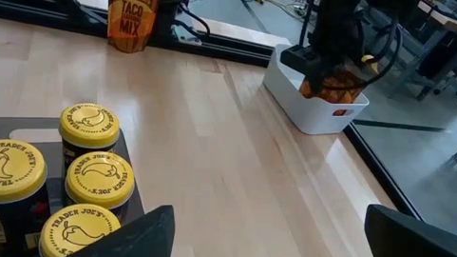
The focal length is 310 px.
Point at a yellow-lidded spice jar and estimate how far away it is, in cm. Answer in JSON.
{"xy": [100, 180], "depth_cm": 23.5}
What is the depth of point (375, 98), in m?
3.427
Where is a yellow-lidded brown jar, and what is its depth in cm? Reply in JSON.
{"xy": [3, 166], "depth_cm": 21.5}
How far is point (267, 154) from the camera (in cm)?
51.6
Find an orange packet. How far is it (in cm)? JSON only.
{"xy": [140, 19], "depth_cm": 53.1}
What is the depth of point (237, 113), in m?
0.563
